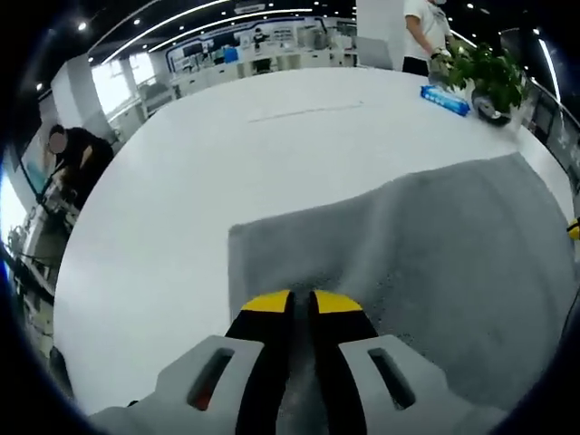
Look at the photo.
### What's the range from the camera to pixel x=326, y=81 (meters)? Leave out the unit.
0.519

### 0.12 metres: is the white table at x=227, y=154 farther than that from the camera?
yes

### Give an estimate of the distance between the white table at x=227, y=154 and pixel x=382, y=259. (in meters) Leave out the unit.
0.238

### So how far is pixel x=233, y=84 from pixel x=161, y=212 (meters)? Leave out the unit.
0.689

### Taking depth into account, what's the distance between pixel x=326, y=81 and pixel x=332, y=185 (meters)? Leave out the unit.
0.517

